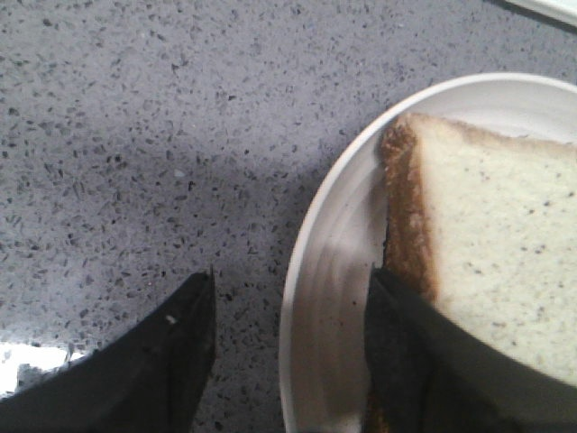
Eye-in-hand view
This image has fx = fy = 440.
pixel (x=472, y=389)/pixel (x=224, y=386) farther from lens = pixel (x=224, y=386)
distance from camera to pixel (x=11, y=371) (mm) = 131
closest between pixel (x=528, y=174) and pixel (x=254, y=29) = pixel (x=528, y=174)
